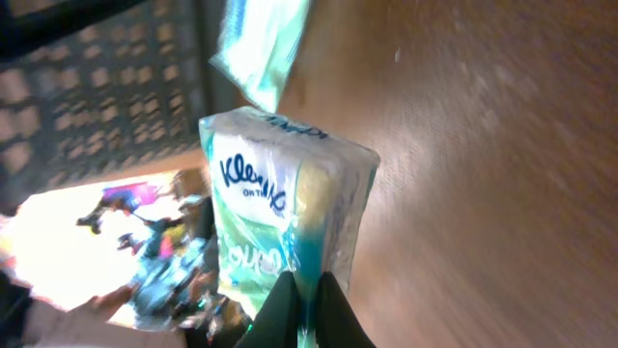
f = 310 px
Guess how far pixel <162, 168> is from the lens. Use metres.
0.417 meters from the camera.
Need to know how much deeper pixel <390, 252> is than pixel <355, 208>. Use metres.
Approximately 0.087 meters.
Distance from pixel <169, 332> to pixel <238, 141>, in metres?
Roughly 0.388 meters.
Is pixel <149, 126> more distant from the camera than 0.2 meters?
Yes
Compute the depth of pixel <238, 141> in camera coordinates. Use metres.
0.092 meters or so.
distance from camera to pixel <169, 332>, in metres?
0.385 meters or so.
